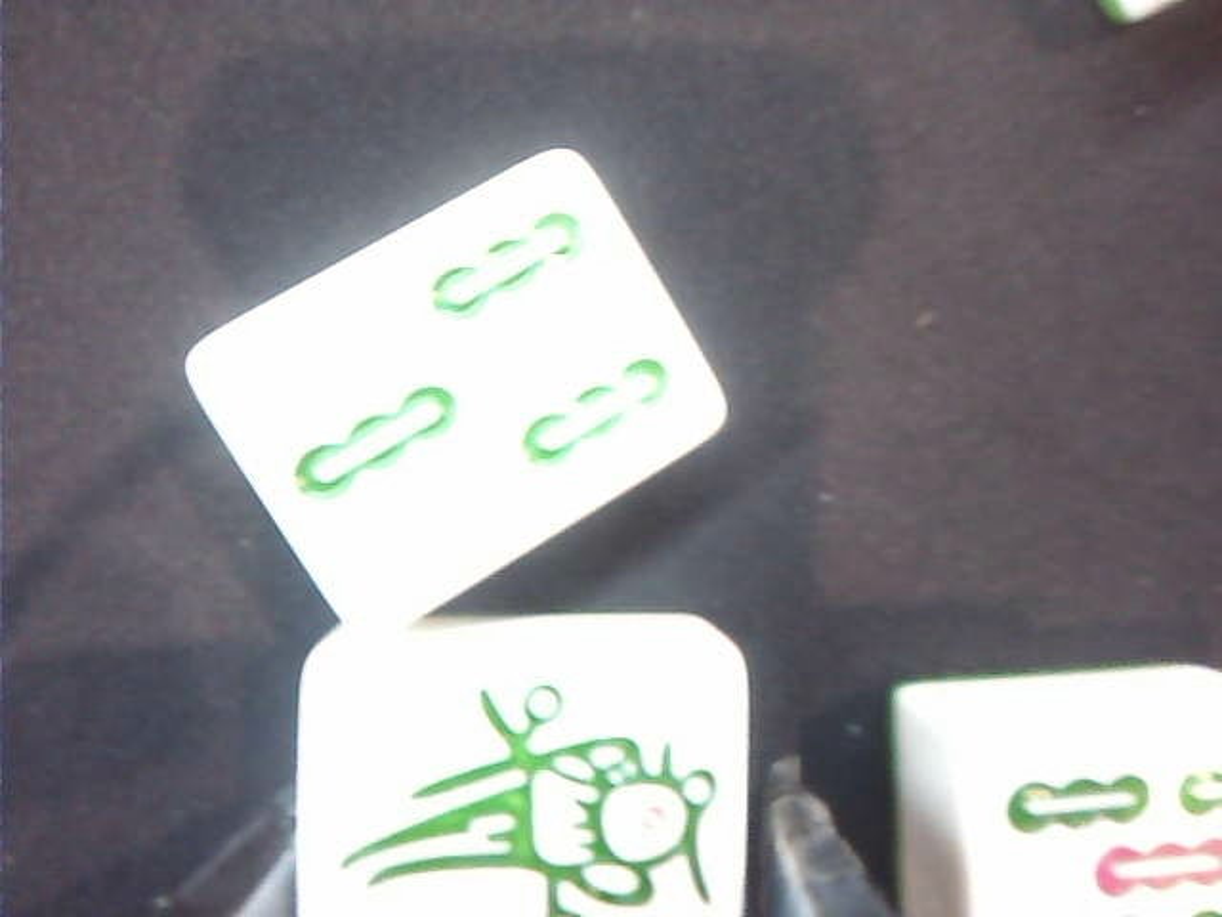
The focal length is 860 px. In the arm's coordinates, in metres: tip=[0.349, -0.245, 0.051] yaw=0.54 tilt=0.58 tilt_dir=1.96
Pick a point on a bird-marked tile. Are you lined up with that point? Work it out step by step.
Bird-marked tile: at (527, 784)
Going straight down, the gripper lands at: (542, 808)
Offset right in the image ≈ -0.001 m
Offset up in the image ≈ 0.006 m
Image right, in the arm's axes = (cos(yaw), sin(yaw)) = (cos(0.54), sin(0.54)) = (0.858, 0.514)
Image up, in the arm's axes = (-sin(yaw), cos(yaw)) = (-0.514, 0.858)
Move = offset right × image right + offset up × image up = -0.001 × (0.858, 0.514) + 0.006 × (-0.514, 0.858) = (-0.004, 0.005) m
New position = tip + move = (0.349, -0.245) + (-0.004, 0.005) = (0.345, -0.240) m
Length of the move = √((-0.004)² + 0.005²) = 0.006 m
Lined up (within 0.02 m)? 0.006 < 0.02, so yes
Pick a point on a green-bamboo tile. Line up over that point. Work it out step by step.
Green-bamboo tile: at (459, 384)
Going straight down, the gripper lands at: (542, 808)
Offset right in the image ≈ -0.010 m
Offset up in the image ≈ 0.044 m
Image right, in the arm's axes = (cos(yaw), sin(yaw)) = (cos(0.54), sin(0.54)) = (0.858, 0.514)
Image up, in the arm's axes = (-sin(yaw), cos(yaw)) = (-0.514, 0.858)
Move = offset right × image right + offset up × image up = -0.010 × (0.858, 0.514) + 0.044 × (-0.514, 0.858) = (-0.031, 0.033) m
New position = tip + move = (0.349, -0.245) + (-0.031, 0.033) = (0.318, -0.212) m
Length of the move = √((-0.031)² + 0.033²) = 0.045 m
Lined up to begin with (within 0.02 m)? 0.045 ≥ 0.02, so no
